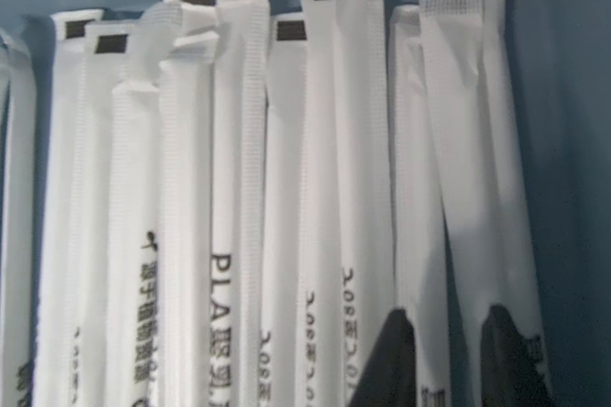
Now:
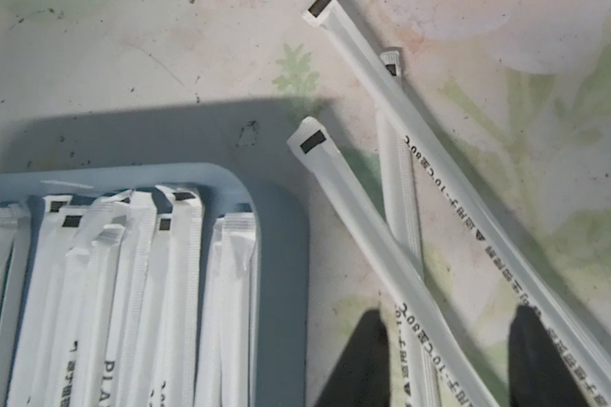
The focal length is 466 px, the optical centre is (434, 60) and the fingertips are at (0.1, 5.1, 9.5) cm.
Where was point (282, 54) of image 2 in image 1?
out of view
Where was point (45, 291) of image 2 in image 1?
[78, 160]
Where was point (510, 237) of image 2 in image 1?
out of view
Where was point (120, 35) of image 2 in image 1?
out of view
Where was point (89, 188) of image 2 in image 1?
out of view
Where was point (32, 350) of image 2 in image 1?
[70, 255]
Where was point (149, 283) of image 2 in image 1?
[273, 124]
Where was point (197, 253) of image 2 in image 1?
[381, 58]
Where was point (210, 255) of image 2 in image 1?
[399, 62]
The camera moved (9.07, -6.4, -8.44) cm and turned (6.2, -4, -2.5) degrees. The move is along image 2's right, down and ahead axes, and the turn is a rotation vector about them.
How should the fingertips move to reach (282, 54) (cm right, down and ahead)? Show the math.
In image 1: out of view, so can't triangulate
Estimated depth ≈ 21.8 cm
Right of the camera = (x - centre x) × depth / focal length = (282 - 434) × 21.8 / 466 = -7.1 cm
Down from the camera = (y - centre y) × depth / focal length = (54 - 60) × 21.8 / 466 = -0.3 cm
From the fingertips = (right, down, depth) - fingertips = (-7.1, -0.3, 21.8) - (0.1, 5.1, 9.5) = (-7.2, -5.4, 12.3) cm
Between the fingers? no
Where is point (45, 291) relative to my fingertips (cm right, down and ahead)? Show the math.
In image 1: (78, 160)
Lens distortion: small, but non-square pixels can throw off triangulation
Estimated depth ≈ 21.0 cm
Right of the camera ≈ -17.7 cm
Down from the camera ≈ 9.7 cm
From the fingertips = (right, down, depth) - fingertips = (-17.7, 9.7, 21.0) - (0.1, 5.1, 9.5) = (-17.8, 4.6, 11.5) cm
Between the fingers? no
